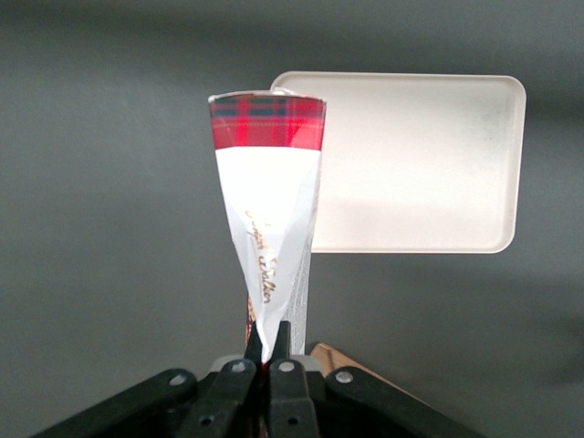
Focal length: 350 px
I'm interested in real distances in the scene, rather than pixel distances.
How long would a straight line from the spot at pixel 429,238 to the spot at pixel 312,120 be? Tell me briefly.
Best guess: 47.1 cm.
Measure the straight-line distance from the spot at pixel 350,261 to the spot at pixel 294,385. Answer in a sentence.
That's roughly 45.7 cm.
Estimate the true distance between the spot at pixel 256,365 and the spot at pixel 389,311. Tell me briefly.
Best guess: 48.3 cm.
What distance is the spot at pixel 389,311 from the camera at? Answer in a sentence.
The spot at pixel 389,311 sits about 56.6 cm away.
